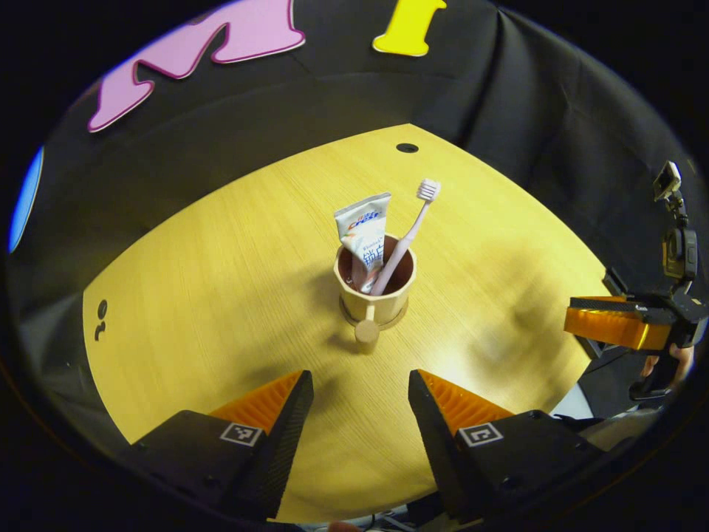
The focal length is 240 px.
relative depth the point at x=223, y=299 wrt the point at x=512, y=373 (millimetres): 80
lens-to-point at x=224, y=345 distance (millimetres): 281
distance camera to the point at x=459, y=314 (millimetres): 293
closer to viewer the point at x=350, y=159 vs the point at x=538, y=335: point at x=538, y=335
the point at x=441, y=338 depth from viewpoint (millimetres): 277
